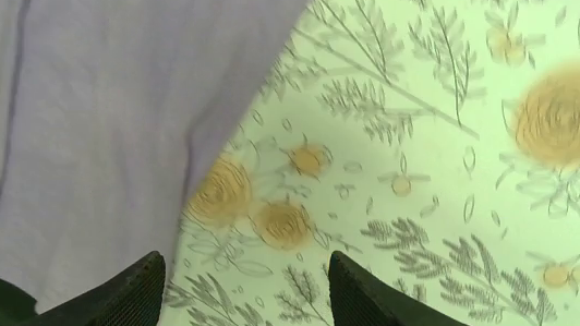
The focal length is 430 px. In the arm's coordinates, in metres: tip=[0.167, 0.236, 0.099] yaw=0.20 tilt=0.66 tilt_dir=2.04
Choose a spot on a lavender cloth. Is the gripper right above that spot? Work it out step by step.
Lavender cloth: at (147, 40)
Spot straight below the gripper: (279, 205)
Error right in the picture ≈ -0.069 m
Error up in the picture ≈ 0.084 m
Picture right, in the arm's axes = (cos(yaw), sin(yaw)) = (cos(0.20), sin(0.20)) = (0.980, 0.199)
Picture up, in the arm's axes = (-sin(yaw), cos(yaw)) = (-0.199, 0.980)
Move = error right * picture right + error up * picture up = -0.069 * (0.980, 0.199) + 0.084 * (-0.199, 0.980) = (-0.084, 0.069) m
Target = tip + move = (0.167, 0.236) + (-0.084, 0.069) = (0.083, 0.305) m
Length of the move = sqrt((-0.084)^2 + 0.069^2) = 0.109 m
Lined up (within 0.02 m)? 0.109 >= 0.02, so no
